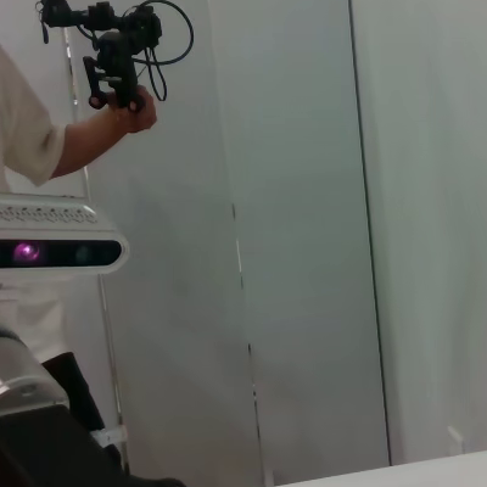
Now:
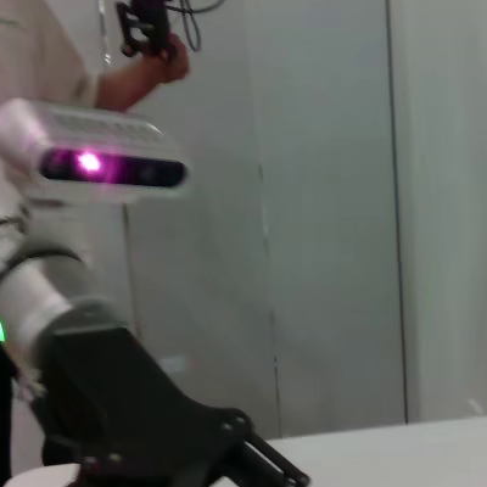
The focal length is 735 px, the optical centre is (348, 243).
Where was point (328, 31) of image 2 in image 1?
[294, 69]
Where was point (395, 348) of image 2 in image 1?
[373, 379]
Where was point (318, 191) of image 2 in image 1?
[291, 226]
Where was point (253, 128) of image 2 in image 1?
[224, 167]
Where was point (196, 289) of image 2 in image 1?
[172, 328]
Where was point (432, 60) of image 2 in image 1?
[396, 96]
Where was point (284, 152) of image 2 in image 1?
[255, 189]
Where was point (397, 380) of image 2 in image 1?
[377, 411]
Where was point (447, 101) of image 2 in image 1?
[412, 136]
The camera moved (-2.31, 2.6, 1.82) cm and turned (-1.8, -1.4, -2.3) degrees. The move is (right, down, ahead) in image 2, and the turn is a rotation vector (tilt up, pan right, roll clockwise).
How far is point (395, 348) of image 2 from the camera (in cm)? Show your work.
In image 1: (373, 379)
Lens distortion: small
With the camera's turn undone = (373, 379) rotated by (1.8, 1.4, 2.3) degrees = (386, 357)
Disparity in x = 386 - 395 = -9 px, too small to triangulate
Depth ≈ 200.2 cm
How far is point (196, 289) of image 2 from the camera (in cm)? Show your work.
In image 1: (172, 328)
Lens distortion: small
With the camera's turn undone = (172, 328) rotated by (1.8, 1.4, 2.3) degrees = (189, 298)
Disparity in y = 298 - 289 = 9 px, too small to triangulate
Depth ≈ 193.8 cm
